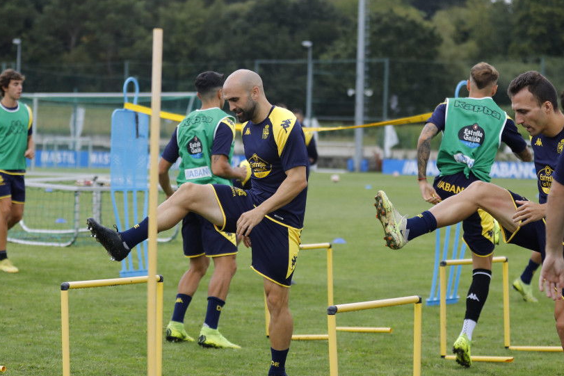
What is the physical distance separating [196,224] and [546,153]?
4.25m

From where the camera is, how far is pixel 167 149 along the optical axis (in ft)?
42.6

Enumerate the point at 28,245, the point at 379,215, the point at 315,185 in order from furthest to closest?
the point at 315,185 > the point at 28,245 > the point at 379,215

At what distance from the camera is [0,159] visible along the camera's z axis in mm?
18139

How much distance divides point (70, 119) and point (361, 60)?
16996 millimetres

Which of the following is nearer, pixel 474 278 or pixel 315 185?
pixel 474 278

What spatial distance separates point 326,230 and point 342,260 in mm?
6788

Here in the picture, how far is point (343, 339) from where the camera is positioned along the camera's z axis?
521 inches

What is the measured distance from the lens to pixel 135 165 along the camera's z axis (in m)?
18.1

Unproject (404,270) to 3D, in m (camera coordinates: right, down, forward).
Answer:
(1.75, 1.17, 20.80)

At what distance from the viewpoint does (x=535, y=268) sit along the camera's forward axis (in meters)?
17.0

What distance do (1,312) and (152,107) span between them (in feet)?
28.2

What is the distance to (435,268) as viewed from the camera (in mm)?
16256

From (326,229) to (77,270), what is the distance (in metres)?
10.6

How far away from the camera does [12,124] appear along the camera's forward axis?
18.4 m

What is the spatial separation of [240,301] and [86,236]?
983 cm

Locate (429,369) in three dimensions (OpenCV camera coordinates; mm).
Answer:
(1152, 1418, 11381)

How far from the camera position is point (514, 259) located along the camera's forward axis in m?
23.2

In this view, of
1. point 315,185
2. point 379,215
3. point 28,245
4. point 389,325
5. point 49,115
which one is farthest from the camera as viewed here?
point 49,115

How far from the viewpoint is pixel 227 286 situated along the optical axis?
502 inches

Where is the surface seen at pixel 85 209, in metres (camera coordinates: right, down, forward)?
(-4.40, 0.48, 32.70)

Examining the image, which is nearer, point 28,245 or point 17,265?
point 17,265
